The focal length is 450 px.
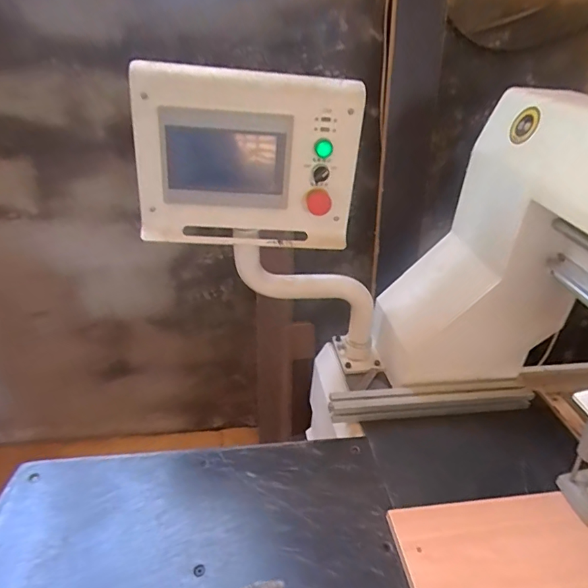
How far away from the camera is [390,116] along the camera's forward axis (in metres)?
1.15

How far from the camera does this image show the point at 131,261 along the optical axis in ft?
4.16

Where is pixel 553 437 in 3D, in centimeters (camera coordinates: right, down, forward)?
(48.0, 26.5, 83.4)

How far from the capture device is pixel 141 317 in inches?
55.86

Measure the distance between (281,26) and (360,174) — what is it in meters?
0.42

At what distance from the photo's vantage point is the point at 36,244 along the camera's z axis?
115.8 centimetres

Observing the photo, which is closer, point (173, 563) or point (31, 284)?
point (173, 563)

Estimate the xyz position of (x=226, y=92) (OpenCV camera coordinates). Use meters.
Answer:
(-0.097, -0.289, 0.648)

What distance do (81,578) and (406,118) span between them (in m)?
1.16

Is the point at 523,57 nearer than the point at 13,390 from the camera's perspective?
Yes

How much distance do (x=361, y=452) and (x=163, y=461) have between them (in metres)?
0.33

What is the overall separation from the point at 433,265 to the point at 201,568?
26.42 inches

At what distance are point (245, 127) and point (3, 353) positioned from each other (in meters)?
1.19

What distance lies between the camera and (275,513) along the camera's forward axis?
0.68 metres

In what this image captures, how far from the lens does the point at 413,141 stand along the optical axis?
1.23m

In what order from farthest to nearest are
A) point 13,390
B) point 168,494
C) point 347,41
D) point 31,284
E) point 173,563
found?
point 13,390
point 31,284
point 347,41
point 168,494
point 173,563

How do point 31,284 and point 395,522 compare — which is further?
point 31,284

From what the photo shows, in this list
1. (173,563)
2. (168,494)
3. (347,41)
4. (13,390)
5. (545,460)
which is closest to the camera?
(173,563)

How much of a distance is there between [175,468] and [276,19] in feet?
3.27

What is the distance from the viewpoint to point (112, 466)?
2.364ft

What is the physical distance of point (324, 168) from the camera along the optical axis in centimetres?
72.4

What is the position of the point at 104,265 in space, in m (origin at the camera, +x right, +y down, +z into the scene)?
(-0.525, -0.079, 1.252)

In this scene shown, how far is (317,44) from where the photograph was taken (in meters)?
1.08
